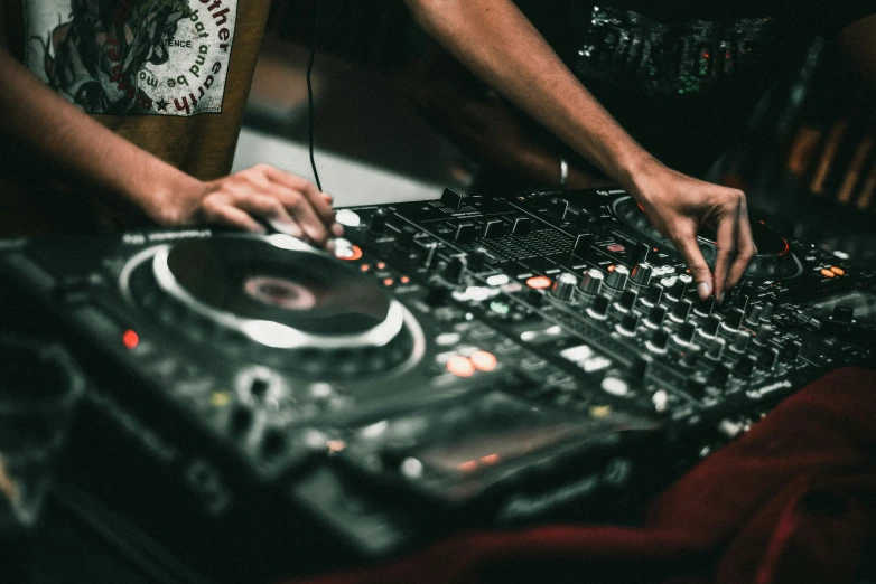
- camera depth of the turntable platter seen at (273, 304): 82 cm
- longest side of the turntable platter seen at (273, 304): 20 cm
